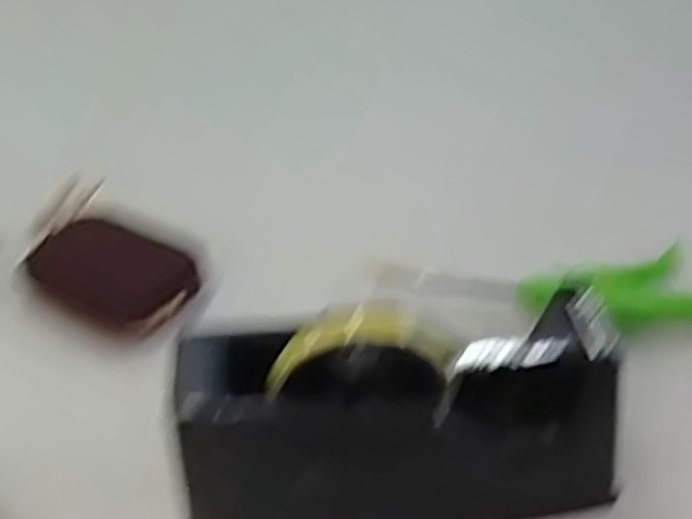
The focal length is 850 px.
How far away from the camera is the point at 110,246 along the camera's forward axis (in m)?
0.546

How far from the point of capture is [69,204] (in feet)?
1.893

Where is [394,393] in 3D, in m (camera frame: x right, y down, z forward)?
(0.021, 0.059, 0.373)

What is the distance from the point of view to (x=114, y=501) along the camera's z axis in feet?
1.411

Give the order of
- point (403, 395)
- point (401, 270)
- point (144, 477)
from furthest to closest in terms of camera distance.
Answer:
point (401, 270) > point (144, 477) > point (403, 395)

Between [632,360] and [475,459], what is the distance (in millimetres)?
116

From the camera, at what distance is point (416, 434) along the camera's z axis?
38.2 centimetres

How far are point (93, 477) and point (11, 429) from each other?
0.069 m

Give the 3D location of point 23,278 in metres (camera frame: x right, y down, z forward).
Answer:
(-0.205, 0.012, 0.537)

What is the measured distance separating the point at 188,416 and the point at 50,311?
206 mm

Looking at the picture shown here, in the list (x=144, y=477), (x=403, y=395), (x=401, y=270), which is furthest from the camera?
(x=401, y=270)

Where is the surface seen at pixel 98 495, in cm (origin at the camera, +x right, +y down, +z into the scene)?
(-12.7, 12.1, 43.5)

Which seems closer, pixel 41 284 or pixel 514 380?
pixel 514 380

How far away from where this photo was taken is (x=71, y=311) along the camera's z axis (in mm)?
520

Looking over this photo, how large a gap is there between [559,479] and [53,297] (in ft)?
1.044

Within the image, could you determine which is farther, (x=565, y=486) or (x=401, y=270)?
(x=401, y=270)

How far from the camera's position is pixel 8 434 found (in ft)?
1.556

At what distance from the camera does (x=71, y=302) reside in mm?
523

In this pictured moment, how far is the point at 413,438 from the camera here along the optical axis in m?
0.384

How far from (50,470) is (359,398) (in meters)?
0.187

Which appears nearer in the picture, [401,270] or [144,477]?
[144,477]

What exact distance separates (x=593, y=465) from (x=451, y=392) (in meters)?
0.083

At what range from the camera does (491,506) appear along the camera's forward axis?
402mm
